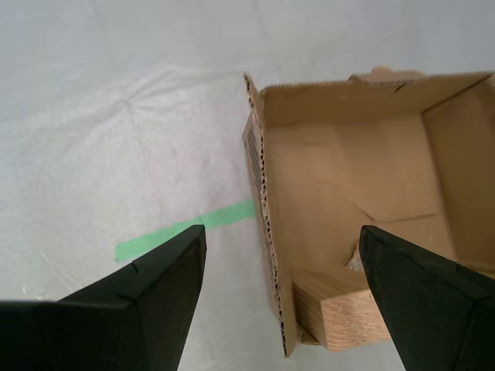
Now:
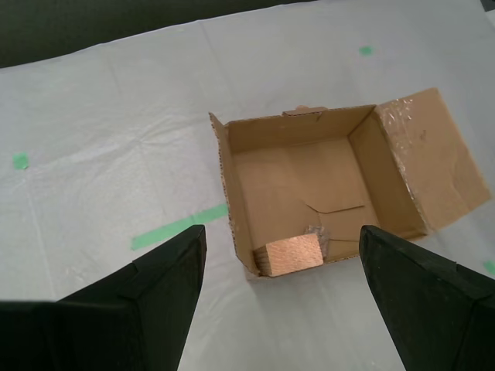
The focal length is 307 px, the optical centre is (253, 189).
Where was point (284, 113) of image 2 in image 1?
[353, 78]
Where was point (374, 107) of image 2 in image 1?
[488, 77]
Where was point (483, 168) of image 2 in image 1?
out of view
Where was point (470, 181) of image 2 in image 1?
out of view
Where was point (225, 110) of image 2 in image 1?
[253, 63]
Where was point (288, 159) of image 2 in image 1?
[339, 142]
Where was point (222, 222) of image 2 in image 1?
[242, 227]
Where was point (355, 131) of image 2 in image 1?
[438, 108]
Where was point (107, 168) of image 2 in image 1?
[81, 141]
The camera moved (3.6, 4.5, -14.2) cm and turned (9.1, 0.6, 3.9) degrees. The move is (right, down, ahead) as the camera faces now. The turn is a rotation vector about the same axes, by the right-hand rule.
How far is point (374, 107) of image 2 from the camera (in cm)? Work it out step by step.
Match in image 1: (488, 77)
Lens distortion: small
Without the rotation = (488, 77) rotated by (-9.1, -0.6, -3.9) degrees = (466, 116)
Parallax in x = 466 - 374 = 92 px
Pixels from centre = 466 - 253 = 213 px
Depth = (focal length * move right - pixels from centre * move ahead) / parallax = (307 * 3.6 - 213 * (-14.2)) / 92 = (1105.2 - (-3024.6)) / 92 = 4129.8 / 92 = 44.9 cm
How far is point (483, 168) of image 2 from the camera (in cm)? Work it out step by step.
Match in image 1: out of view, so can't triangulate
Estimated depth ~ 56.3 cm
